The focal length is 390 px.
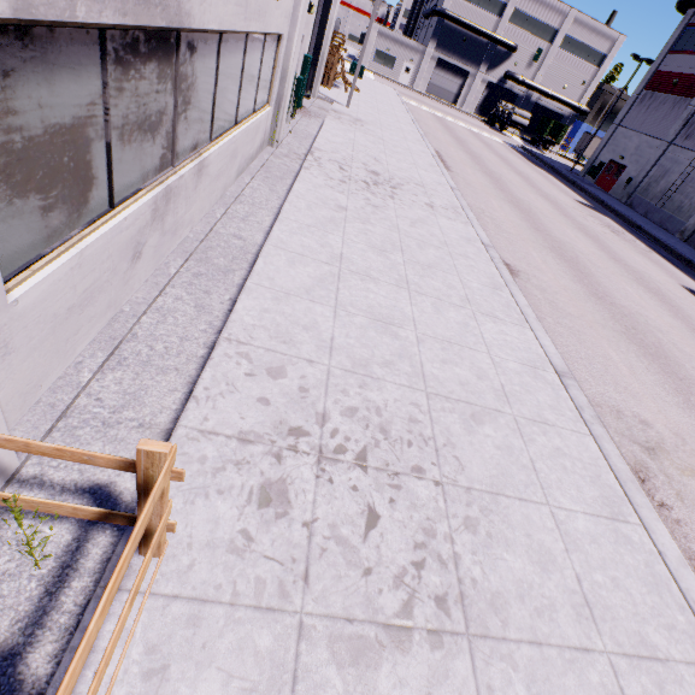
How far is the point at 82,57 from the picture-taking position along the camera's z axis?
2.81 m

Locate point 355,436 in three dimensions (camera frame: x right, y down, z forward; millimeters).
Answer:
(88, 893, 3852)

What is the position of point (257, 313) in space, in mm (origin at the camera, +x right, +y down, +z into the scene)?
(-1115, -418, 4829)

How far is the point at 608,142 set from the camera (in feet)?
119

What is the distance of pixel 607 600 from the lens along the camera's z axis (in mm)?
3340

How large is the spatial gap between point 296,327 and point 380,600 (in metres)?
3.10

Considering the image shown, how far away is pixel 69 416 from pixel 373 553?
273 cm

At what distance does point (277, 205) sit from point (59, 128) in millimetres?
5373

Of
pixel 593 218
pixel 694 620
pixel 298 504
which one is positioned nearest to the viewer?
pixel 298 504

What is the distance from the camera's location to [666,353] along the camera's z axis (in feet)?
30.3

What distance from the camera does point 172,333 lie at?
4333mm

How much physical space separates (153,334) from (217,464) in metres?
1.83

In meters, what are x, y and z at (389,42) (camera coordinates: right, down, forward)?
(5.85, -41.90, 53.15)

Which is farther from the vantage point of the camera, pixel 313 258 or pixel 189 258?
pixel 313 258

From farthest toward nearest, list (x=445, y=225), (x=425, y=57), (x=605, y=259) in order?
(x=425, y=57)
(x=605, y=259)
(x=445, y=225)

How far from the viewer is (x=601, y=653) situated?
297cm

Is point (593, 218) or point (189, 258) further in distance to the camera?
point (593, 218)

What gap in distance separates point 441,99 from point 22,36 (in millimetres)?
67029

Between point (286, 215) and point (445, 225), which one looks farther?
point (445, 225)

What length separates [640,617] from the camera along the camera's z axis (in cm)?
331

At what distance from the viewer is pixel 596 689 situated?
9.06 ft

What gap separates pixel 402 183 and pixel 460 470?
1038cm

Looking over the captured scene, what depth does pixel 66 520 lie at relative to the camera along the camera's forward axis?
2698 millimetres
